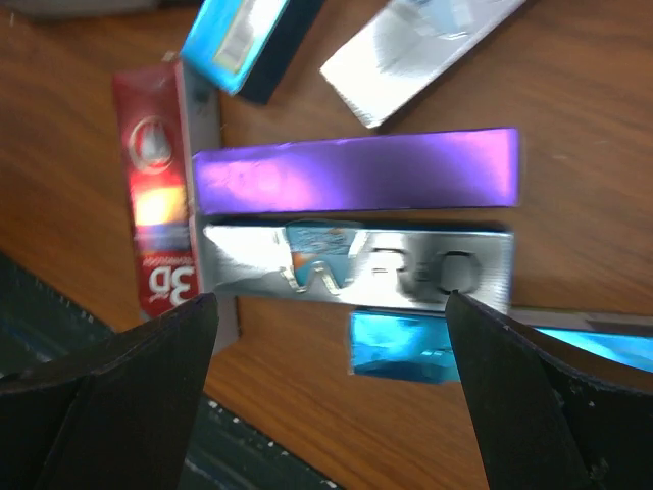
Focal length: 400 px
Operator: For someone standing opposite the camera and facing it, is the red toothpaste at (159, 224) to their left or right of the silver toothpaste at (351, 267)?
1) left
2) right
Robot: 2
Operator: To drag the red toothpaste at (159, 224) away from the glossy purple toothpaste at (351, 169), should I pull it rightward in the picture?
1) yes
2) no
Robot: 2
